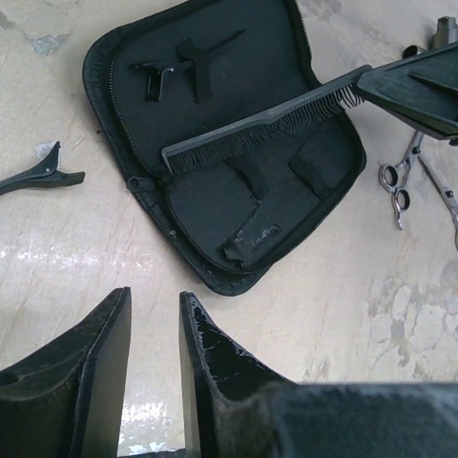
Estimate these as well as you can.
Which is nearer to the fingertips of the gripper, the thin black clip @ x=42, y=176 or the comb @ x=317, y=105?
thin black clip
